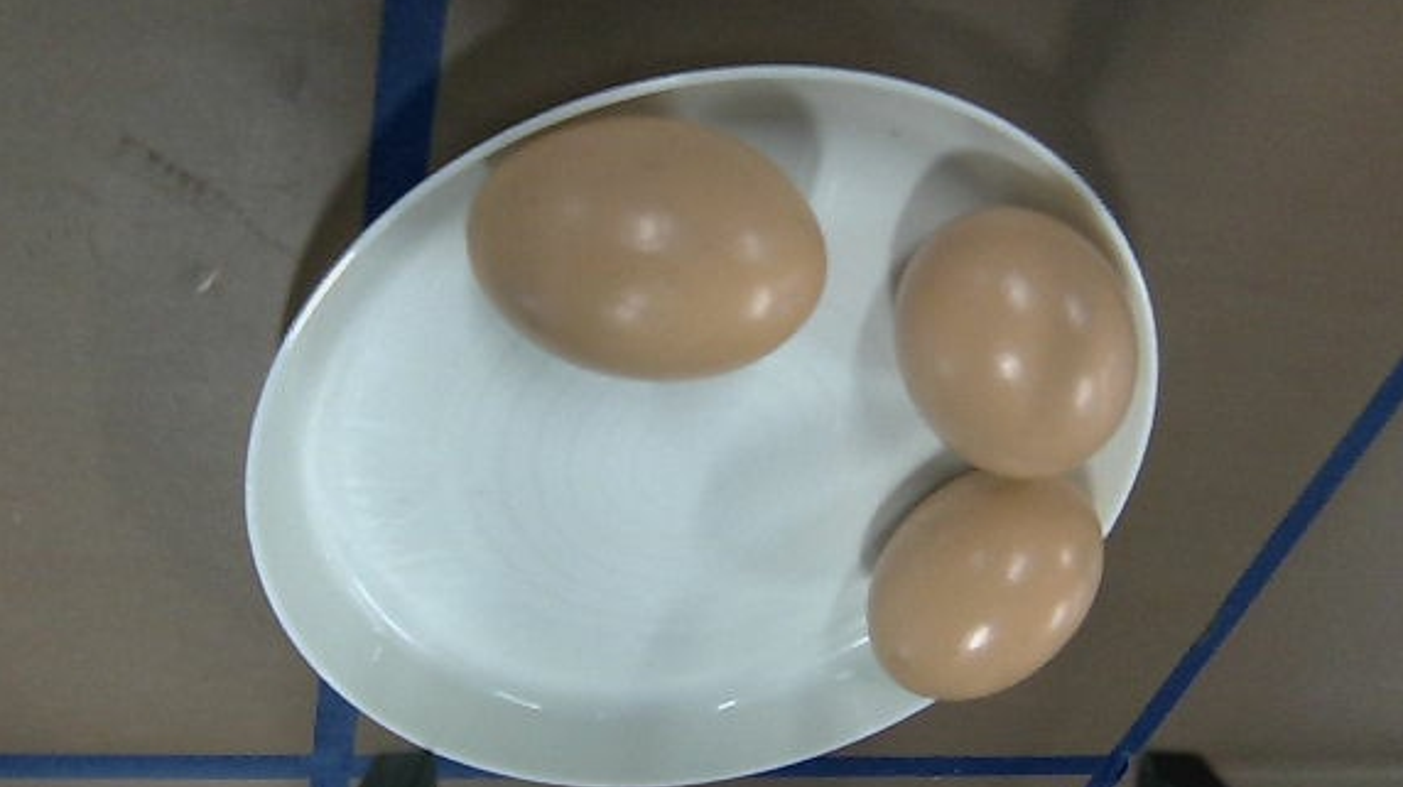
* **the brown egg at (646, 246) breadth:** 5.8 cm.
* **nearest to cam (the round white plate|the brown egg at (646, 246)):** The brown egg.
